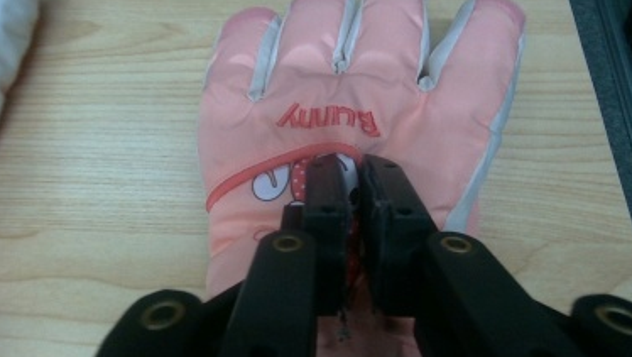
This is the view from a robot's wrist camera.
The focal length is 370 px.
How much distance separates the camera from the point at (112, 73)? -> Approximately 158 millimeters
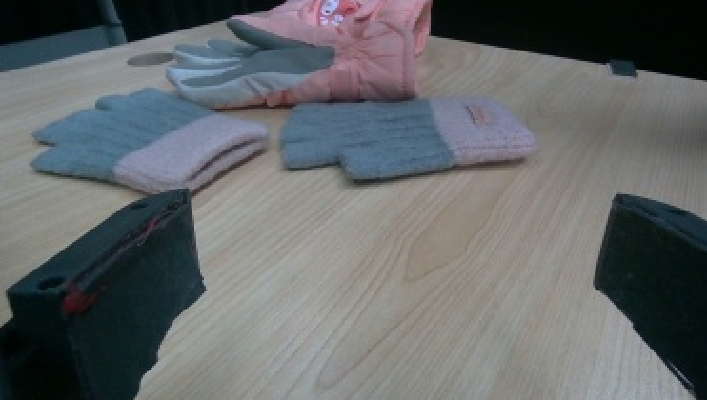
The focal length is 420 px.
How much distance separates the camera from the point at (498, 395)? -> Approximately 137 millimeters
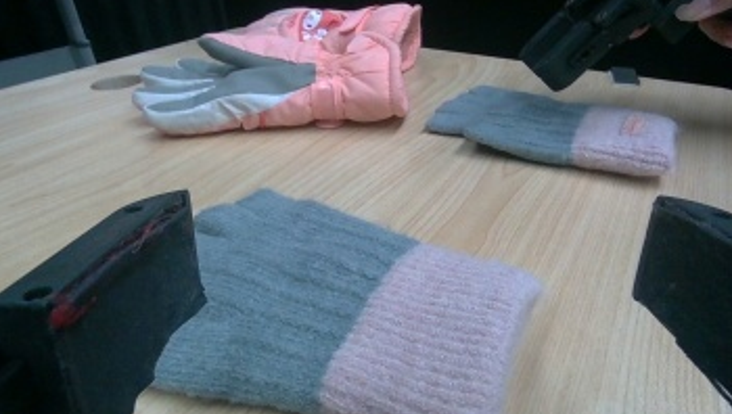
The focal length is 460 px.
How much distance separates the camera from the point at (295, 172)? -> Approximately 280 millimeters
